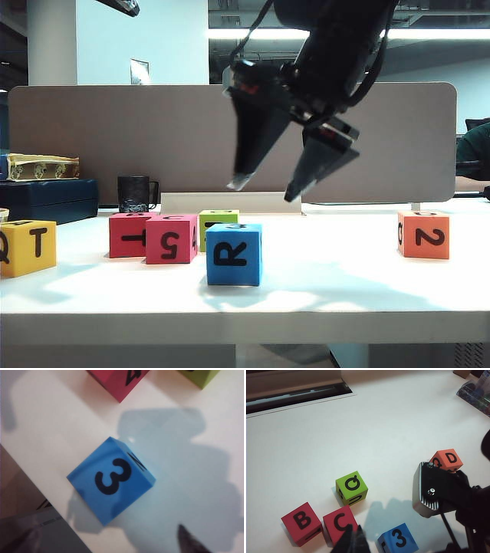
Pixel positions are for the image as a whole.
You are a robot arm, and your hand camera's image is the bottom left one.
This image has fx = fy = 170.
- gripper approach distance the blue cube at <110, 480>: 4 cm.
